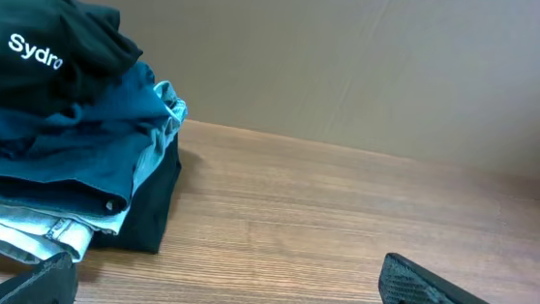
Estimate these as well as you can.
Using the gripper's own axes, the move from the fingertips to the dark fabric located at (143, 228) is 0.09m to the left, 0.13m down and 0.18m forward.
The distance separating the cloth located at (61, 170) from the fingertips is 0.21m.
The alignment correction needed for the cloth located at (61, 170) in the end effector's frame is 0.14m to the left and 0.05m down.
